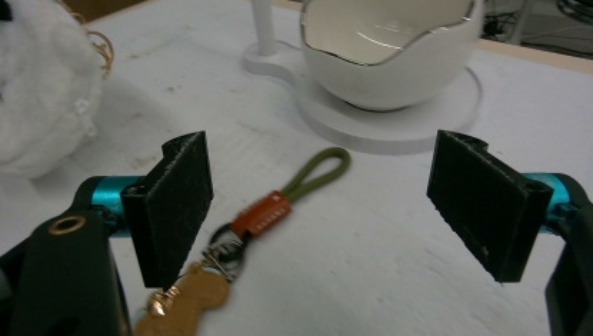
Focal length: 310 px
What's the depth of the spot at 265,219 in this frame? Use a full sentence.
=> The distance from the camera to the spot at 265,219 comes out to 19.9 centimeters.
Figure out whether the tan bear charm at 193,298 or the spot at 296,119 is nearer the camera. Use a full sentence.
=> Of the spot at 296,119 and the tan bear charm at 193,298, the shallower in depth is the tan bear charm at 193,298.
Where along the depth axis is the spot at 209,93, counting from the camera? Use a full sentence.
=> From the viewpoint of this photo, the spot at 209,93 is 33.0 centimeters away.
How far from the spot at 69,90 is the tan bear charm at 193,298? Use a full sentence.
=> Going straight from the tan bear charm at 193,298 to the spot at 69,90 covers 17.0 centimeters.
